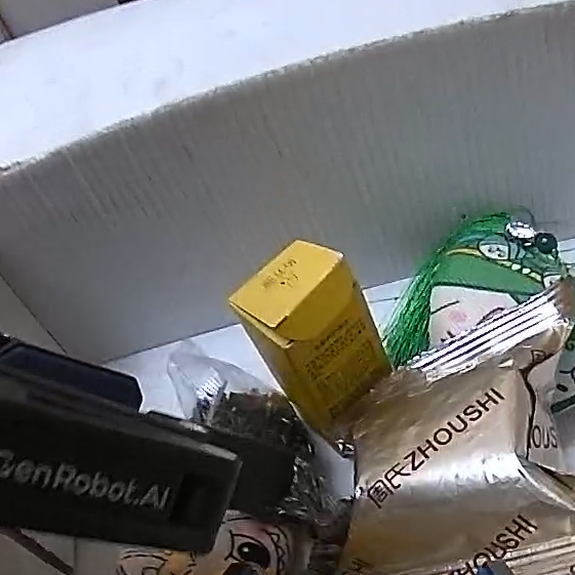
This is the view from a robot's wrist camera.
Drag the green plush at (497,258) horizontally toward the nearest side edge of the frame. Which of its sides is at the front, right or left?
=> Right
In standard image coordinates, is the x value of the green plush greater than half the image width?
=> Yes
